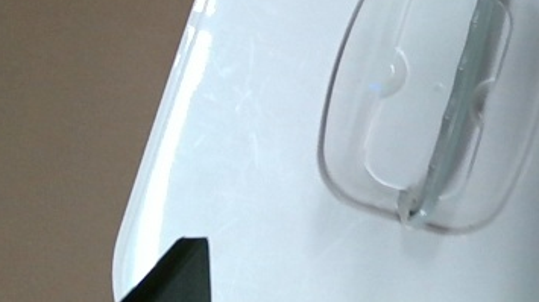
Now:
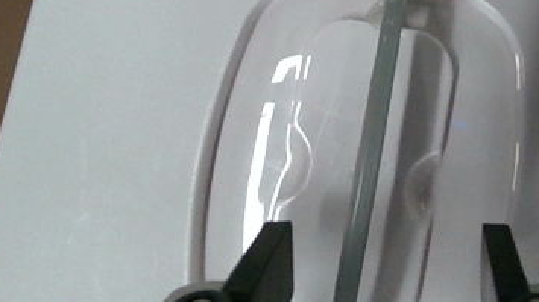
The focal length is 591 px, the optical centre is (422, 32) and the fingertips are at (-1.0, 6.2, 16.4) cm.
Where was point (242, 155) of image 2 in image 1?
[358, 65]
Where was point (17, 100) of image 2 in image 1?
[206, 6]
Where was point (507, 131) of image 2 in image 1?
out of view
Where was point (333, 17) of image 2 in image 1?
out of view
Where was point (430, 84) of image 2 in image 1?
[494, 33]
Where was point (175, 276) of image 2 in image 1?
[309, 140]
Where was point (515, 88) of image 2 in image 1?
out of view
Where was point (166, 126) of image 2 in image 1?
[308, 39]
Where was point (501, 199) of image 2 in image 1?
[531, 114]
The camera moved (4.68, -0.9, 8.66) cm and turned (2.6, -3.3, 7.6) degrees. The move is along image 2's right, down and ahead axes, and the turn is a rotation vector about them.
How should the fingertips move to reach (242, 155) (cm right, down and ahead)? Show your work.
Same point in image 1: (358, 65)
Lens distortion: small
Without the rotation = (358, 65) rotated by (-2.6, 3.3, -7.6) degrees = (399, 98)
Parallax in x = 399 - 242 = 157 px
Pixels from centre = 399 - 422 = -23 px
Depth = (focal length · move right - pixels from centre · move ahead) / parallax = (591 · 4.68 - (-23) · 8.66) / 157 = (2765.88 - (-199.18)) / 157 = 2965.06 / 157 = 18.9 cm
Right of the camera = (x - centre x) · depth / focal length = (242 - 422) · 18.9 / 591 = -5.8 cm
Down from the camera = (y - centre y) · depth / focal length = (155 - 32) · 18.9 / 591 = 3.9 cm
From the fingertips = (right, down, depth) - fingertips = (-5.8, 3.9, 18.9) - (-1.0, 6.2, 16.4) = (-4.8, -2.3, 2.5) cm
Would closing now pinch that exact spot? no
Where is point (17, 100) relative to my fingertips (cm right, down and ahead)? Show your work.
Same point in image 1: (206, 6)
Lens distortion: small
Without the rotation = (206, 6) rotated by (-2.6, 3.3, -7.6) degrees = (244, 59)
Parallax in x = 244 - 17 = 227 px
Pixels from centre = 244 - 422 = -178 px
Depth = (focal length · move right - pixels from centre · move ahead) / parallax = (591 · 4.68 - (-178) · 8.66) / 227 = (2765.88 - (-1541.48)) / 227 = 4307.36 / 227 = 19.0 cm
Right of the camera ≈ -13.2 cm
Down from the camera ≈ 2.2 cm
From the fingertips = (right, down, depth) - fingertips = (-13.2, 2.2, 19.0) - (-1.0, 6.2, 16.4) = (-12.2, -4.0, 2.6) cm
Would closing now pinch that exact spot? no
